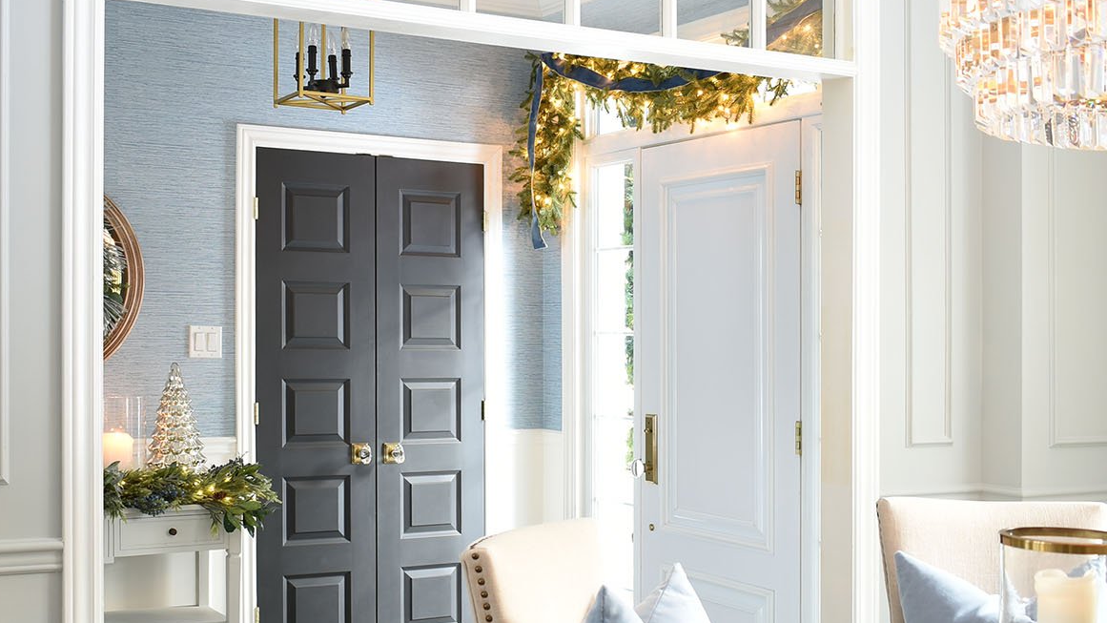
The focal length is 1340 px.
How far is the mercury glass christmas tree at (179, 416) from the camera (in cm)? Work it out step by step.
Edges: (175, 362), (166, 466)
Actual span: about 38.7 cm
Span in pixels = sqrt((175 - 166)^2 + (466 - 362)^2) = 104 px
Depth = focal length * actual span / span in pixels = 1340 * 38.7 / 104 = 498.6 cm
